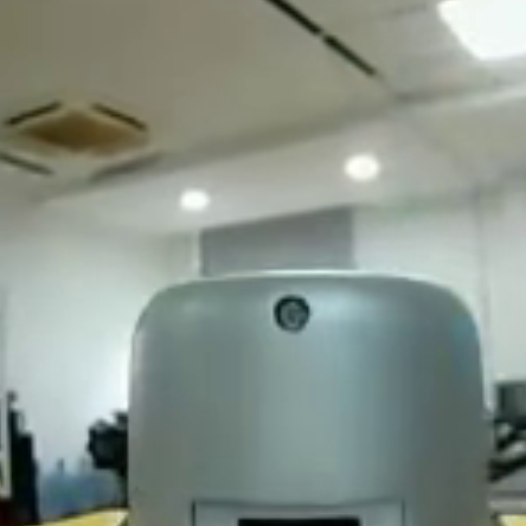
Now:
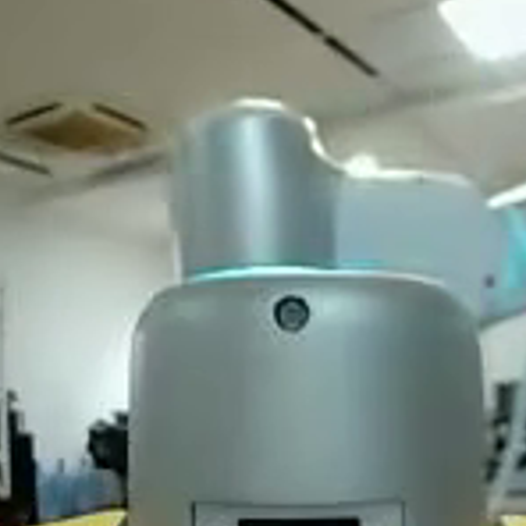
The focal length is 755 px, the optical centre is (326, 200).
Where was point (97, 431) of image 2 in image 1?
[97, 431]
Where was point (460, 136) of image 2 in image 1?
[460, 137]
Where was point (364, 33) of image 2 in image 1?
[363, 34]
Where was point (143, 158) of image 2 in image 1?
[144, 158]
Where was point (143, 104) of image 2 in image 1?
[143, 104]
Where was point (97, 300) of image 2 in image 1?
[98, 300]
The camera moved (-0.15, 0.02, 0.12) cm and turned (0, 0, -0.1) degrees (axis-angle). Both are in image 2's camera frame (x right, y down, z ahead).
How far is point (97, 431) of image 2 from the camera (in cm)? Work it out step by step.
Same point in image 1: (97, 431)
Lens distortion: too large to triangulate
Depth ≈ 493.6 cm
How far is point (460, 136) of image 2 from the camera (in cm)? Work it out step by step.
Same point in image 1: (460, 137)
Lens distortion: small
With the camera's turn undone = (460, 137) rotated by (0, 0, 0.1) degrees = (460, 137)
Shift in y = 137 − 136 = 1 px, too small to triangulate
Depth ≈ 468.6 cm
